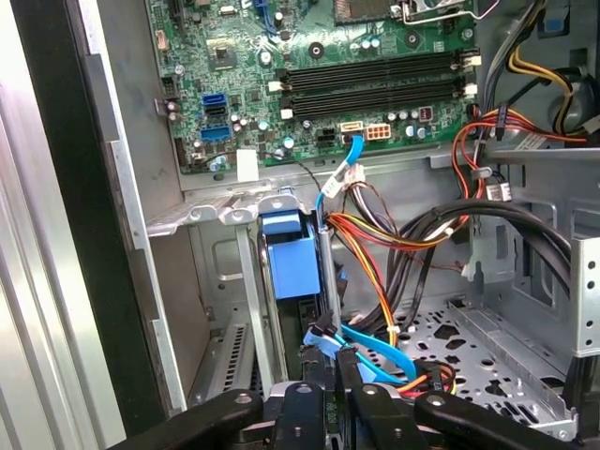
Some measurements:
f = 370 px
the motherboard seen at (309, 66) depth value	29.1 centimetres
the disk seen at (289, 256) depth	17.2 centimetres
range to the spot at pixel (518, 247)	33.5 centimetres
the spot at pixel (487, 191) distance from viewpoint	28.5 centimetres
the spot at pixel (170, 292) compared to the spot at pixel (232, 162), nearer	the spot at pixel (170, 292)
